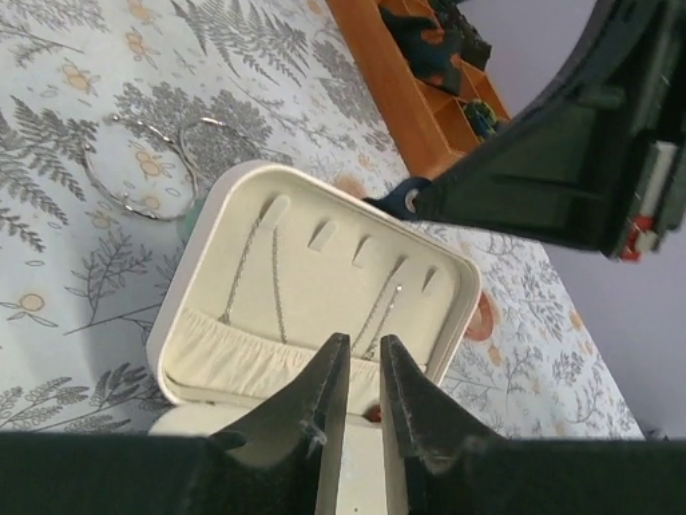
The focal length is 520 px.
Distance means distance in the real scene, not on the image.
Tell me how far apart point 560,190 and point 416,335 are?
11.4cm

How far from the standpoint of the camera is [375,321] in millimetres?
269

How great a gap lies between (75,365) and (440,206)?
0.555ft

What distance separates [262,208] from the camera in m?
0.209

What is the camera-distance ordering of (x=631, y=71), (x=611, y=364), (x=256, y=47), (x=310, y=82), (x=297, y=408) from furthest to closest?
(x=611, y=364)
(x=310, y=82)
(x=256, y=47)
(x=631, y=71)
(x=297, y=408)

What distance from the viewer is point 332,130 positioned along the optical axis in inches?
18.32

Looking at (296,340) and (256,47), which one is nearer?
(296,340)

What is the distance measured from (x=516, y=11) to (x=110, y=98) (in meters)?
0.675

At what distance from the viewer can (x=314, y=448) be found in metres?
0.075

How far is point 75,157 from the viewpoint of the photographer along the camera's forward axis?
0.897 feet

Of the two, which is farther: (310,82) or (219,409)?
(310,82)

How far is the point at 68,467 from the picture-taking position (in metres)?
0.034

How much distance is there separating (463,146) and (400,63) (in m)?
0.116

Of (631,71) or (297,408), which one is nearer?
(297,408)

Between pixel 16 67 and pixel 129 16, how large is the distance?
0.336ft

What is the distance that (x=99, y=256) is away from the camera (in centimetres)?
25.5

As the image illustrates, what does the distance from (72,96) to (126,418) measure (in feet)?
0.582

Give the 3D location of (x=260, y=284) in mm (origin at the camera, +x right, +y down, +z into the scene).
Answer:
(-35, 12, 223)

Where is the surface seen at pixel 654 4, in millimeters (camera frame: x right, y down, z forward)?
(107, -87, 175)

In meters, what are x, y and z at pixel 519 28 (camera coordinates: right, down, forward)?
(0.266, -0.344, 0.780)

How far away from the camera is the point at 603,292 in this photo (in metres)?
0.725

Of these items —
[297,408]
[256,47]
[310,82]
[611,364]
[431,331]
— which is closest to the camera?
[297,408]

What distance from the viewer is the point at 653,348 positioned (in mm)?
693
